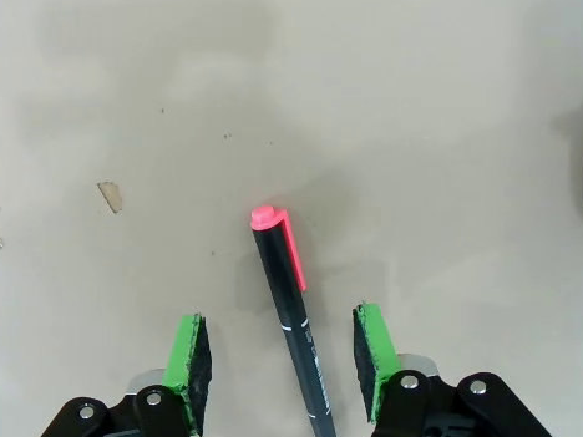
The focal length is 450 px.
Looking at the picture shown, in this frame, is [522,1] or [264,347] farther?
[264,347]

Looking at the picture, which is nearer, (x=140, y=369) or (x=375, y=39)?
(x=375, y=39)

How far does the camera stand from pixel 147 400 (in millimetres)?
99

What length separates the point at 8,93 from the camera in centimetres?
13.5

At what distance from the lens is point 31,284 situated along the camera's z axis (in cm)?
16.1

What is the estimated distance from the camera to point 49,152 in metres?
0.14

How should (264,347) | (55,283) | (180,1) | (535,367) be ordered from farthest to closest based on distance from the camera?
(535,367) → (264,347) → (55,283) → (180,1)

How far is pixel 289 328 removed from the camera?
0.17 meters

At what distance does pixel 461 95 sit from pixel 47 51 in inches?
5.87

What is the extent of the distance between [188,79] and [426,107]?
84 millimetres

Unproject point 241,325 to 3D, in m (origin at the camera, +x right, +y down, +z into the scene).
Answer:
(-0.020, 0.043, 0.178)

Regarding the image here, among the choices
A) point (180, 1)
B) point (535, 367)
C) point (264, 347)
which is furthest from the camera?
point (535, 367)

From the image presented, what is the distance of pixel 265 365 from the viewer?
0.612 ft

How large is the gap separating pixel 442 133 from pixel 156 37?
0.352 ft

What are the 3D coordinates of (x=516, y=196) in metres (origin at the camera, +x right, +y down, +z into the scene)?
(0.094, -0.009, 0.173)

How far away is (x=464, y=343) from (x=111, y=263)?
0.16 meters

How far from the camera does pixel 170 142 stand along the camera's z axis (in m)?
0.15

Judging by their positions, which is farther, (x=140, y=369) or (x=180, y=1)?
(x=140, y=369)

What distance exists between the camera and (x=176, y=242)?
0.532 feet

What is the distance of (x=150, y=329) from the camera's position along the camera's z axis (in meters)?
0.17

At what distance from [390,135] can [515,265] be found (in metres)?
0.09

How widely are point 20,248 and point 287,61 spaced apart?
124 millimetres

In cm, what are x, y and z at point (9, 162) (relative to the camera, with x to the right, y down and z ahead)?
(-10.4, -2.1, 14.3)
